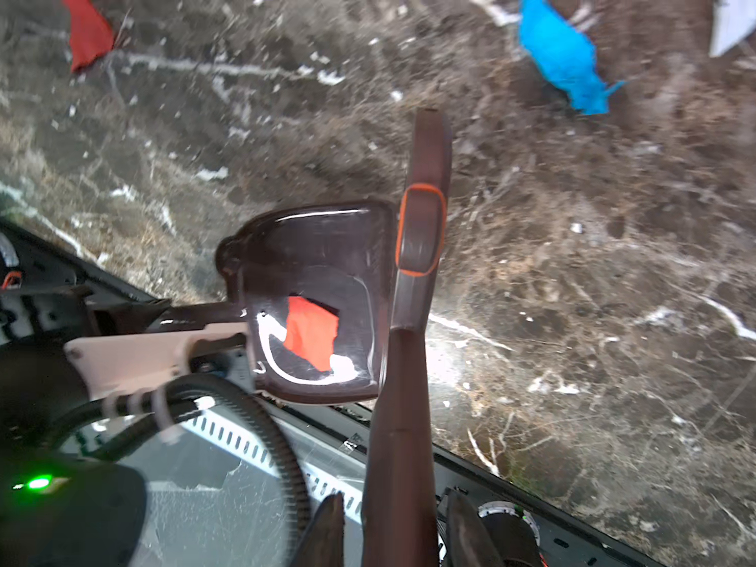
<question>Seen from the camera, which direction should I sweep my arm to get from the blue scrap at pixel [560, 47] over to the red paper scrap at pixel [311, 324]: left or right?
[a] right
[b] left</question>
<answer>b</answer>
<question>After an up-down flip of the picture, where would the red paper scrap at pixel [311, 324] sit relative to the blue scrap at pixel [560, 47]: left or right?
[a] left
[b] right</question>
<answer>a</answer>
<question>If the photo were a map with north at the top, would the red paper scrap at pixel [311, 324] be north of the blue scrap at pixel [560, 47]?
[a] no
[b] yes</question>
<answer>a</answer>
